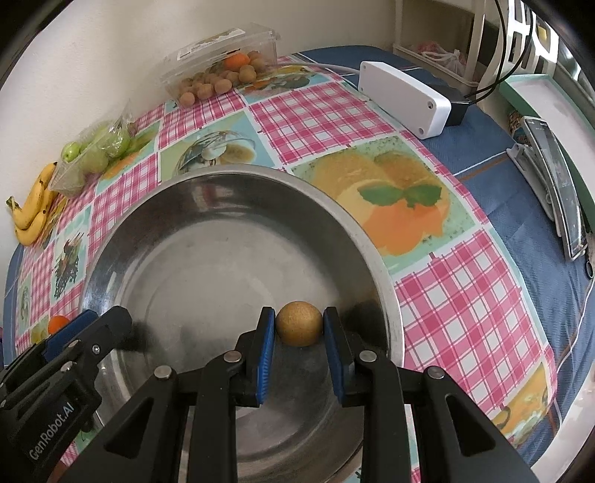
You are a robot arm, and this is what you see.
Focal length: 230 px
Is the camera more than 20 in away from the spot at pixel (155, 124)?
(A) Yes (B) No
(B)
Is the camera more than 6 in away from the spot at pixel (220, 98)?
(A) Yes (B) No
(A)
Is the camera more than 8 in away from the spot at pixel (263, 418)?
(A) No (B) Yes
(A)
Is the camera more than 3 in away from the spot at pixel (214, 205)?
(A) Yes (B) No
(A)
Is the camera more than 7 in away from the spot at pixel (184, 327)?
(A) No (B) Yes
(A)
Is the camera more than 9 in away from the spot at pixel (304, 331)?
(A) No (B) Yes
(A)
